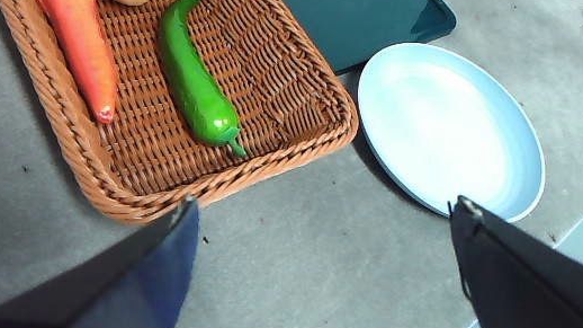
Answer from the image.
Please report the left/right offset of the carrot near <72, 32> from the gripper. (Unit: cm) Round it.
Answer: 17 cm left
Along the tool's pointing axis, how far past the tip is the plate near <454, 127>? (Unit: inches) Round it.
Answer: Around 14 in
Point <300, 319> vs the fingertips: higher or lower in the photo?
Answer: Lower
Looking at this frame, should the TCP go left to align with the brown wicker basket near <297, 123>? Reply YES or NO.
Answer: YES
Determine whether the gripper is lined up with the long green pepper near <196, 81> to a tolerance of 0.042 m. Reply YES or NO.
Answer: NO
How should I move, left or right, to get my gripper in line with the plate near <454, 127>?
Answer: Right
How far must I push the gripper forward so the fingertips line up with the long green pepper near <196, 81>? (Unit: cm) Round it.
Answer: Around 24 cm
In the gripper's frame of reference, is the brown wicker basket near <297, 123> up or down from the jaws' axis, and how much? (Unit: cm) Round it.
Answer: 8 cm down
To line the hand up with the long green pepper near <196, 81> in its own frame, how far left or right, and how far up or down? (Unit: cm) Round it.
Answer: 9 cm left; 4 cm down
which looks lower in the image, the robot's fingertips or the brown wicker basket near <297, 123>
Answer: The robot's fingertips
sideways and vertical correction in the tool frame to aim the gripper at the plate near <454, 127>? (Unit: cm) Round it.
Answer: 13 cm right; 12 cm down
